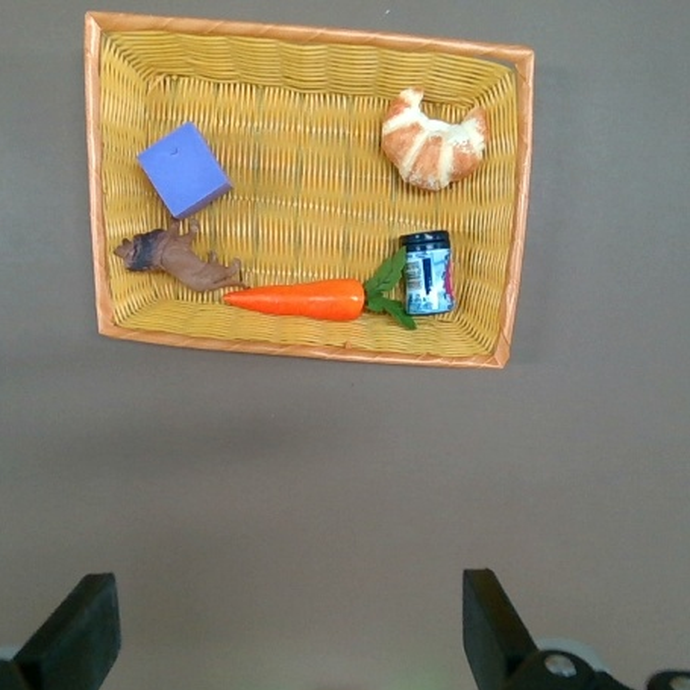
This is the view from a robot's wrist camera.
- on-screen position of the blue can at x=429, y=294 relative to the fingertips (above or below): above
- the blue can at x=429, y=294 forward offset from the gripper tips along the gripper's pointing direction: 41.0cm
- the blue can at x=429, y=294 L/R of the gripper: right
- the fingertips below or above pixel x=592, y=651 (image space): above
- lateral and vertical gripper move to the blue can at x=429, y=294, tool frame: right: 10.9cm / up: 8.1cm
